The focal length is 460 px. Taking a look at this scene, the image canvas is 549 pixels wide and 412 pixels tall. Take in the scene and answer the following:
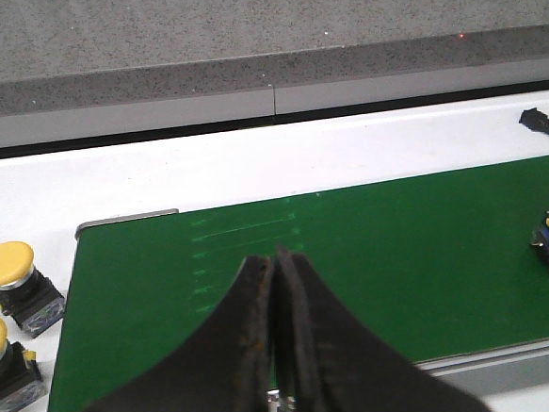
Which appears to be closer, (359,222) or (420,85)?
(359,222)

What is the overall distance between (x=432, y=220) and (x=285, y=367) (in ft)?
0.928

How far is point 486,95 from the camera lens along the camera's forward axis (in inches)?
22.67

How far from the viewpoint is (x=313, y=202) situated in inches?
14.58

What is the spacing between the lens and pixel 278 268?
0.107 m

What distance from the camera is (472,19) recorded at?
514mm

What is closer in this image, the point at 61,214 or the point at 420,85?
the point at 61,214

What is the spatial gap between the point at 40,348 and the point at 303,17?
0.432 metres

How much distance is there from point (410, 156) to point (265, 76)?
0.594 feet

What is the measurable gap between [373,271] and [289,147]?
234 mm

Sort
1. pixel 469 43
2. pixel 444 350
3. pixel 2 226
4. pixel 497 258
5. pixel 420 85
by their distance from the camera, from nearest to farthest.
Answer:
1. pixel 444 350
2. pixel 497 258
3. pixel 2 226
4. pixel 469 43
5. pixel 420 85

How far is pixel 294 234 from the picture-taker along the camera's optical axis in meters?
0.349

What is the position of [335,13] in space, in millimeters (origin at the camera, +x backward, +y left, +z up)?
(-539, -73, 228)

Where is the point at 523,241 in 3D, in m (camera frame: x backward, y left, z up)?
(-0.334, -0.177, -0.025)

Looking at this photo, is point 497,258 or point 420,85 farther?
point 420,85

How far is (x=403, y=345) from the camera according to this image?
11.31 inches

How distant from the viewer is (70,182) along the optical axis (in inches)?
19.59

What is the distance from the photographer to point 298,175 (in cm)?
48.9

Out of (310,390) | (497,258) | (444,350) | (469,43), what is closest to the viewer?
(310,390)

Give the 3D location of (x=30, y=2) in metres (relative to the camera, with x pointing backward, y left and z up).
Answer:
(-0.597, 0.321, 0.268)

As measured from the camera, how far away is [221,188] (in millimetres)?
482

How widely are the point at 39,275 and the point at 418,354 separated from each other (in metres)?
0.279

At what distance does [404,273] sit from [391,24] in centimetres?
32.0
